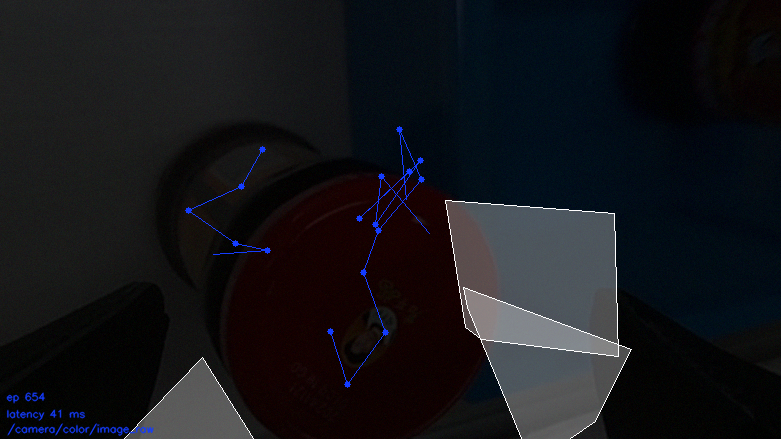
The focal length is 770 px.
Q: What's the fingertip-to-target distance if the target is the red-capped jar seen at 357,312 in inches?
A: 0.8 inches.
